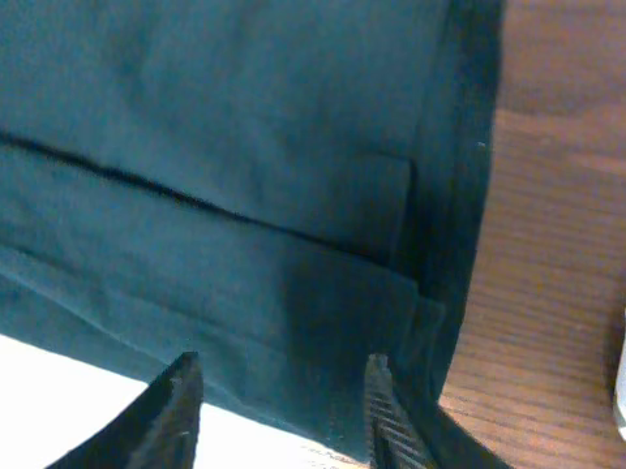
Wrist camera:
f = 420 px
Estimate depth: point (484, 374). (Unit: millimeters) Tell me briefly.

Roughly 153 millimetres from the viewpoint.

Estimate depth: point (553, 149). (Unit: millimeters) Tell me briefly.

Roughly 156 millimetres from the viewpoint.

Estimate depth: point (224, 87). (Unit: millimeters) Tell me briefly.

Roughly 152 millimetres from the viewpoint.

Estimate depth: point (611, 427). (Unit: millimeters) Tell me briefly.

Roughly 153 millimetres from the viewpoint.

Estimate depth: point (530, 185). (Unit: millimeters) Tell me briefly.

Roughly 156 millimetres from the viewpoint.

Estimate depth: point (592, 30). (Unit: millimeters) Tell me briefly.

Roughly 158 millimetres from the viewpoint.

